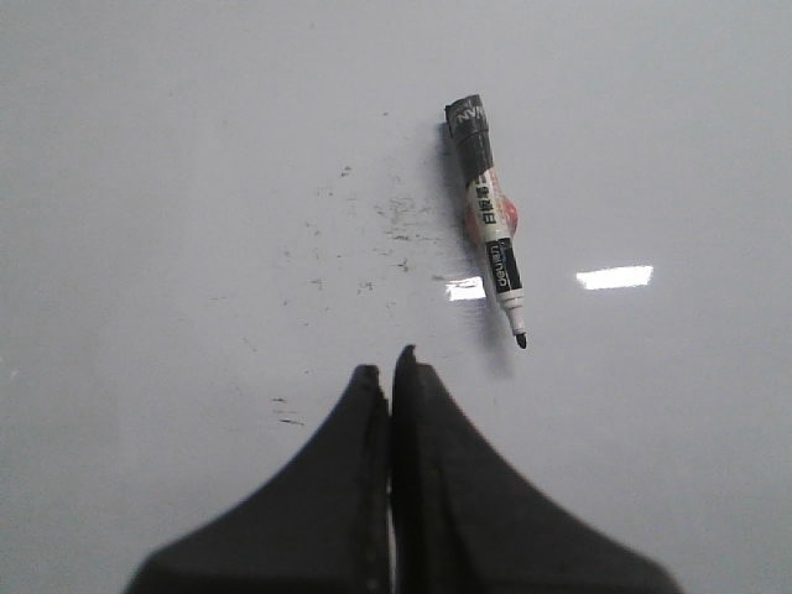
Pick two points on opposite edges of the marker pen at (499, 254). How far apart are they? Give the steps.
Physical size ≈ 14.0 cm
Opposite edges: (461, 99), (523, 348)
Apparent size = sqrt((523 - 461)^2 + (348 - 99)^2) = 257 px
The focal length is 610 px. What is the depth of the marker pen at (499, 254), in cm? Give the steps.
Depth = focal length * physical size / apparent size = 610 * 14.0 / 257 = 33.2 cm
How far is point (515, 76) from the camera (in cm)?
35.8
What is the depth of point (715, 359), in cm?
33.4
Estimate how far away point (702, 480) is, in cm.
32.7
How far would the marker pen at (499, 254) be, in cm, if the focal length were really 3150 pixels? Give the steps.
Depth = focal length * physical size / apparent size = 3150 * 14.0 / 257 = 171.6 cm
